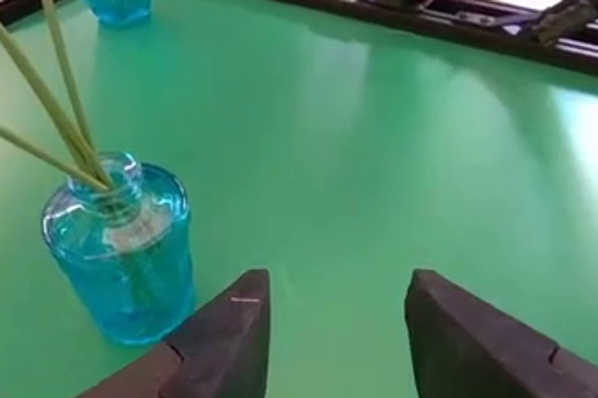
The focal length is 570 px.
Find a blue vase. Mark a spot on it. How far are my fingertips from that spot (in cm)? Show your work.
Where the fingertips would meet: pixel (324, 301), depth ≈ 11.0 cm
Blue vase: pixel (115, 231), depth ≈ 26.3 cm
Ahead = object depth − fingertip depth = 26.3 − 11.0 = 15.3 cm
Right of the fingertips ≈ -8.2 cm
Down from the fingertips ≈ -0.5 cm
Straight-line distance = √(ahead² + right² + down²) = √(15.3² + (-8.2)² + (-0.5)²) = 17.4 cm
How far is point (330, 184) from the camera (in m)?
0.405
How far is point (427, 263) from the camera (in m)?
0.346
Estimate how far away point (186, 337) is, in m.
0.075
